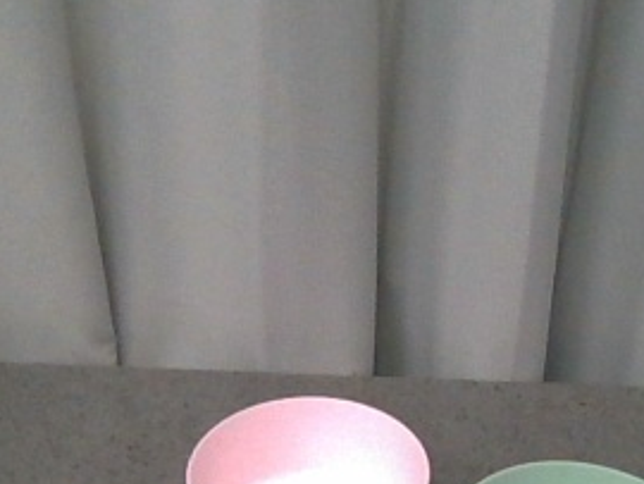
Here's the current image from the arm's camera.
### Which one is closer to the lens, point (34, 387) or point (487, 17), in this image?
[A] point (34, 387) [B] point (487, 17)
[B] point (487, 17)

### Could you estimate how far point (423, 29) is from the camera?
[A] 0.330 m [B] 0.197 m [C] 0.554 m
[C] 0.554 m

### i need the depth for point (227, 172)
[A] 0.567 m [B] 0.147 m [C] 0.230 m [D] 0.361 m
[A] 0.567 m

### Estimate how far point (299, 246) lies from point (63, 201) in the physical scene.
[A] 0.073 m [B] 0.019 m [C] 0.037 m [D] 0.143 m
[D] 0.143 m

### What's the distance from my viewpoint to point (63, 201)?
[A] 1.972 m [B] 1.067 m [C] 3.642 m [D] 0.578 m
[D] 0.578 m

